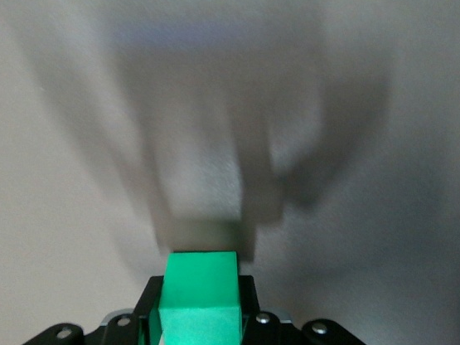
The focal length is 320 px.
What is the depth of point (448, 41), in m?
0.118
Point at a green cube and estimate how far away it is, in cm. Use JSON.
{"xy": [199, 302], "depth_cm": 13.8}
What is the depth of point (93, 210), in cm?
16.4
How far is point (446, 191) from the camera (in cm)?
14.6
